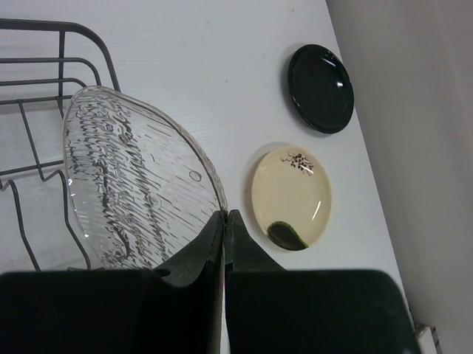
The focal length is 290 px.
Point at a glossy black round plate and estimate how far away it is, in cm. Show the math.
Pixel: (321, 90)
Edges: (306, 45), (335, 132)
Size in pixels = sqrt((335 - 306)^2 + (132 - 45)^2) = 92 px
Physical size ≈ 14.9 cm
Depth = focal length * physical size / size in pixels = 290 * 14.9 / 92 = 47.0 cm
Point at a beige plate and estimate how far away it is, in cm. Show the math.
Pixel: (291, 193)
Edges: (283, 146), (300, 249)
Size in pixels = sqrt((300 - 283)^2 + (249 - 146)^2) = 104 px
Physical size ≈ 15.1 cm
Depth = focal length * physical size / size in pixels = 290 * 15.1 / 104 = 42.1 cm
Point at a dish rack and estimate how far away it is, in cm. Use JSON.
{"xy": [10, 175], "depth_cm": 27.0}
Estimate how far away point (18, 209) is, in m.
0.27
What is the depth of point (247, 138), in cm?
41.1
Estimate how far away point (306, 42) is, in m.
0.50
